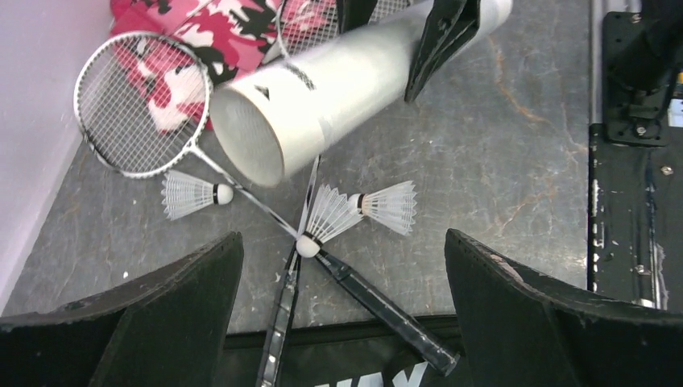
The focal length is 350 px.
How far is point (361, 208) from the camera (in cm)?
41.2
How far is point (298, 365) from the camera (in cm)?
38.5
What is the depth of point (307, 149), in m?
0.21
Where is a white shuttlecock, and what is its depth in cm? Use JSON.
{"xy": [191, 193], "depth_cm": 42.8}
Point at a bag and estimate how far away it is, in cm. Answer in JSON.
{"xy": [347, 355], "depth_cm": 38.4}
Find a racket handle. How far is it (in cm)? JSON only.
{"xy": [437, 354], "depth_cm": 35.5}
